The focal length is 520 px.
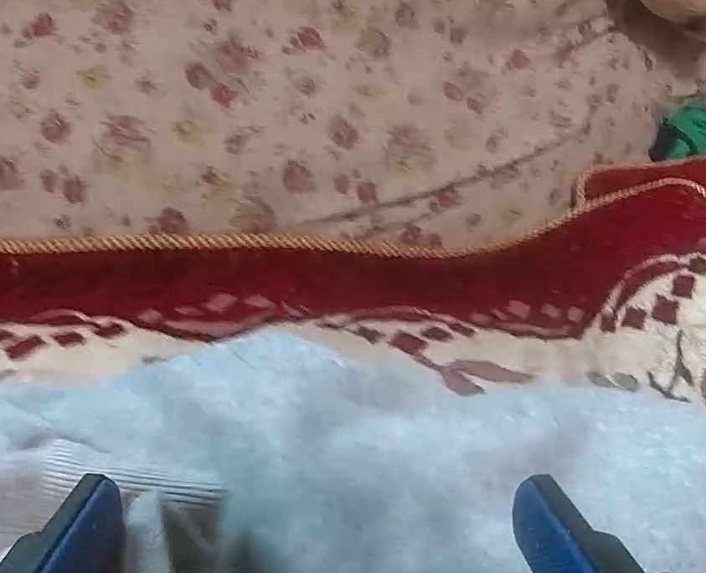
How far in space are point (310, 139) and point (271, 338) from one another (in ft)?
0.830

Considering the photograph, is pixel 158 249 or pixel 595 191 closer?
pixel 158 249

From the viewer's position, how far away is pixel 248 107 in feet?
1.426

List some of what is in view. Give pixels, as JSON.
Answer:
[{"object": "ribbed cuff", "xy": [133, 478]}]

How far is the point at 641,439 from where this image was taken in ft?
0.724

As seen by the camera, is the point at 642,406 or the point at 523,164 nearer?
the point at 642,406

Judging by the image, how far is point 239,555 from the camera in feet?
0.495

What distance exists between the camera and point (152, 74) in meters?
0.404

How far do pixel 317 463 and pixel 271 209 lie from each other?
0.989ft

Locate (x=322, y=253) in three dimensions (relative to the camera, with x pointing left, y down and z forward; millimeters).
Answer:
(27, -29, 459)

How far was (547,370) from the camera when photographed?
1.209 ft

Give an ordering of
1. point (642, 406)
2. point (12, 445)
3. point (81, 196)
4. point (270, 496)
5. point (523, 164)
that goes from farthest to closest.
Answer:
point (523, 164) > point (81, 196) > point (642, 406) > point (270, 496) > point (12, 445)

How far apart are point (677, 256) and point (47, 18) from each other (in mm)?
634

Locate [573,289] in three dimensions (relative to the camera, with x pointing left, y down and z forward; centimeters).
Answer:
(-21.9, -0.1, 47.9)

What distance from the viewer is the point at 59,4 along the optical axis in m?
0.367

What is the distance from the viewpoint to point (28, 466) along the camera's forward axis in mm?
125

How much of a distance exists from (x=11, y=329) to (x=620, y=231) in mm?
559

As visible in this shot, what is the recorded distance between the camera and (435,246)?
506mm
